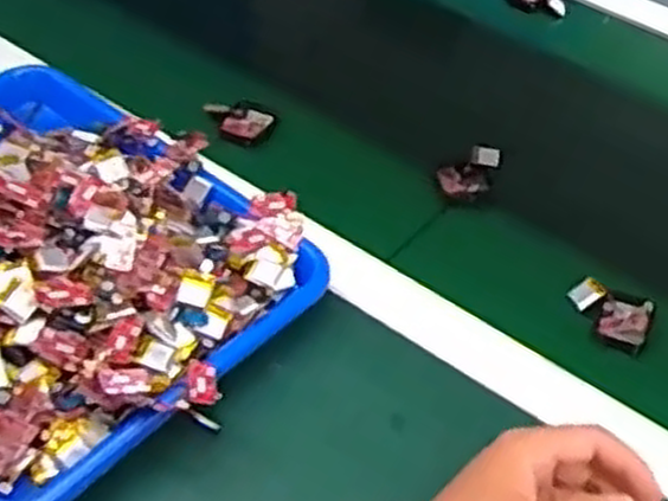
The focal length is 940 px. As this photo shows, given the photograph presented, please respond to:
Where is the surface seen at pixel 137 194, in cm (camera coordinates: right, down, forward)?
(-12.3, -3.6, 61.2)

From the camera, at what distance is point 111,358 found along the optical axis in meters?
0.528

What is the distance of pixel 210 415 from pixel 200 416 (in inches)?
0.59

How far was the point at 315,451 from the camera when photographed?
549 millimetres

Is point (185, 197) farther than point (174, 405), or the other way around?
point (185, 197)

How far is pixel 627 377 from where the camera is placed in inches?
23.35

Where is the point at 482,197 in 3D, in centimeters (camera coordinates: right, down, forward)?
(10.9, -3.9, 67.8)

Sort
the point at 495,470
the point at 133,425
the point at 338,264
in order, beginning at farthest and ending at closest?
the point at 338,264
the point at 133,425
the point at 495,470

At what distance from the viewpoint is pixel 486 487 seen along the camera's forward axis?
0.452 m

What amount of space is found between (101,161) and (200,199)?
0.218 feet

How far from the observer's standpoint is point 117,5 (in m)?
0.861

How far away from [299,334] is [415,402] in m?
0.083

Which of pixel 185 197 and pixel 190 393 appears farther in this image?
pixel 185 197

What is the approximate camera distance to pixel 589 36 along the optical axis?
0.842m

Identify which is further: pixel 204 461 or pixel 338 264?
pixel 338 264

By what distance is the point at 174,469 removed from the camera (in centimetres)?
53.0

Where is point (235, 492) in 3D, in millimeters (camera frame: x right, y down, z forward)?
(-54, 135, 538)

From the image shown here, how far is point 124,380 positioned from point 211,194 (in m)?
0.161

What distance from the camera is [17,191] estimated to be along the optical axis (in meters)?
0.585

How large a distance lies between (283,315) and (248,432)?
0.074 metres

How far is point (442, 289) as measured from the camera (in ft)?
2.089

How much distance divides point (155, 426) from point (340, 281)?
5.78 inches

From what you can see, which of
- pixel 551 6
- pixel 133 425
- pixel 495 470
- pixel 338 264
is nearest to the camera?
pixel 495 470
